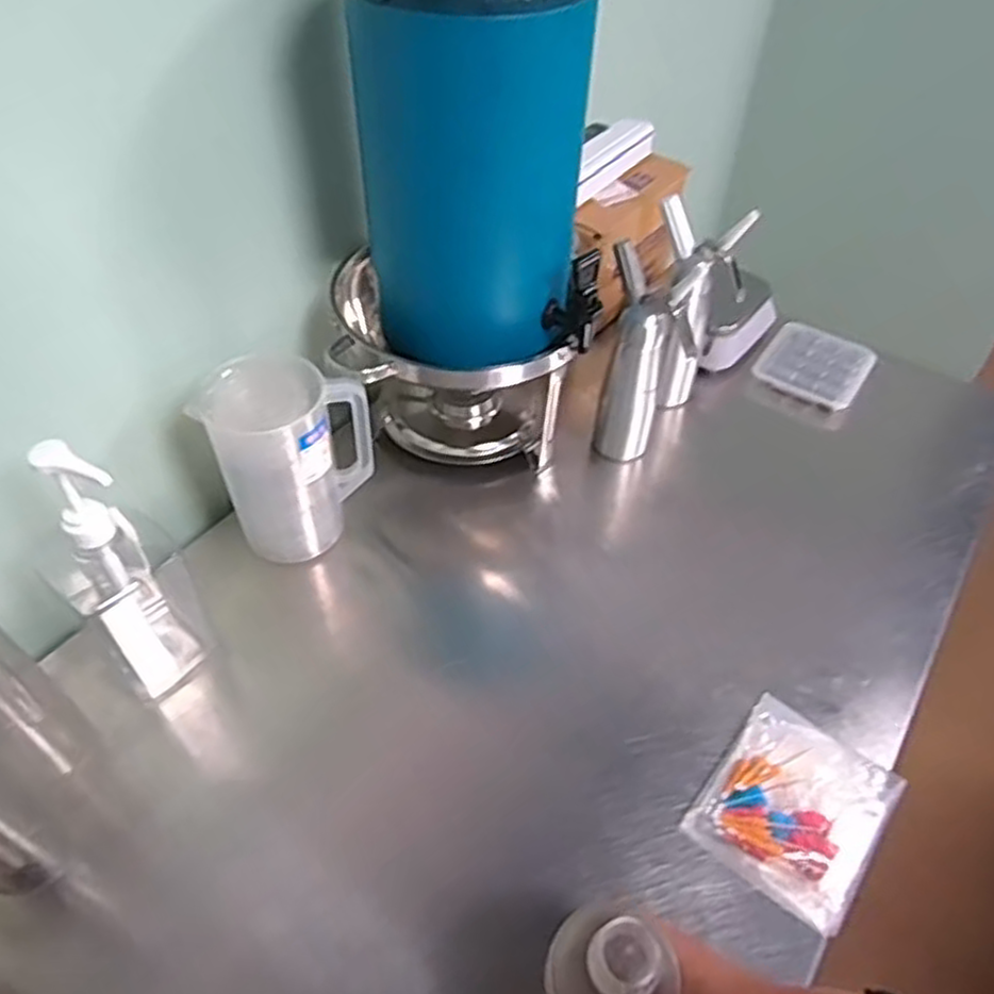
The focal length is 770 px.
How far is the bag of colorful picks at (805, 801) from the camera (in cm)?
77.1
